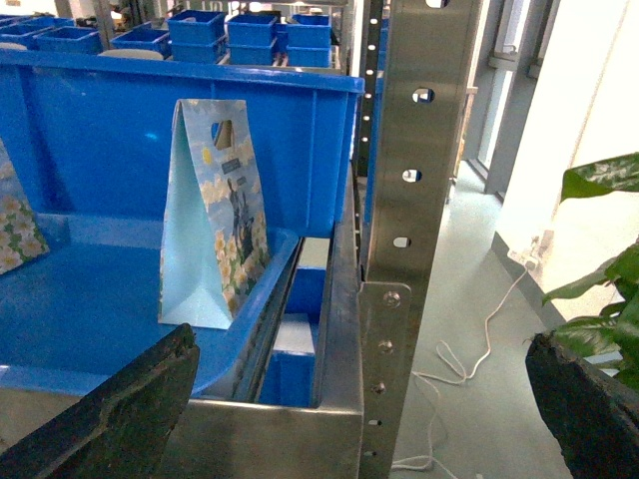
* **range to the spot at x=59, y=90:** 392 mm.
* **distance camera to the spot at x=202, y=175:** 252 mm.
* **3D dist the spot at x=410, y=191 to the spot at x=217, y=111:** 148 mm.
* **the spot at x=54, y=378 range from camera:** 197 mm.
